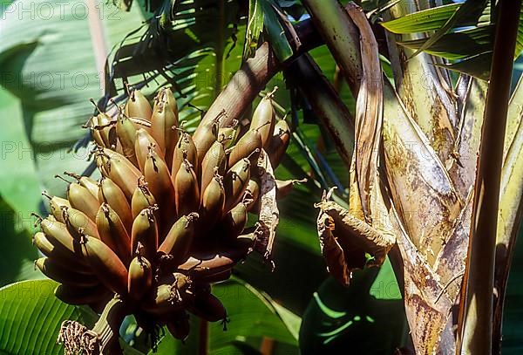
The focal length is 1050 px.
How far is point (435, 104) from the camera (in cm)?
187.4
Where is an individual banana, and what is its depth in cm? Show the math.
Position in the image: (166, 123)
Endpoints: (164, 89), (169, 167)
Size in the image = sqrt((169 - 164)^2 + (167 - 89)^2) = 78 px
Actual size ≈ 13.1 cm
Distance from the camera = focal length * actual size / size in the image = 1050 * 13.1 / 78 = 176.3 cm
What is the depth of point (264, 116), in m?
1.83
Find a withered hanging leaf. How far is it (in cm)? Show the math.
Position in the image: (267, 208)
Endpoints: (264, 150), (266, 260)
Size in the image = sqrt((266 - 264)^2 + (260 - 150)^2) = 110 px
Actual size ≈ 18.2 cm
Distance from the camera = focal length * actual size / size in the image = 1050 * 18.2 / 110 = 173.7 cm
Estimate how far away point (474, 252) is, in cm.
159.1
